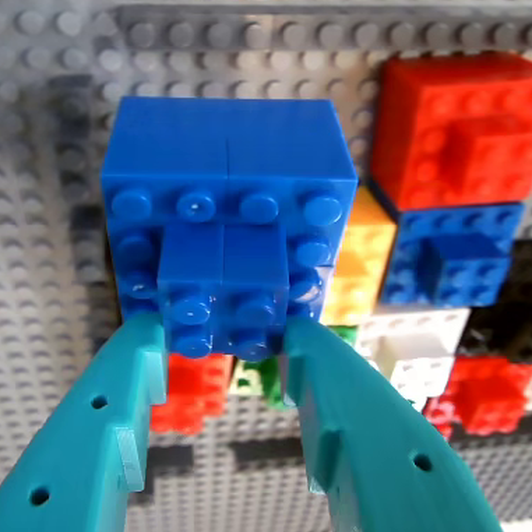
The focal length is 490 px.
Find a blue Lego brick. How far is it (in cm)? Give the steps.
Pixel: (462, 272)
Edge pixels: (464, 235), (464, 305)
Size in the image = 305 - 235 = 70 px
Physical size ≈ 1.7 cm
Depth = focal length * physical size / size in the image = 490 * 1.7 / 70 = 11.9 cm
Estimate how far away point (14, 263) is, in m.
0.137
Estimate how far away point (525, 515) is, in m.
0.271
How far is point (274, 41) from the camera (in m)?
0.101
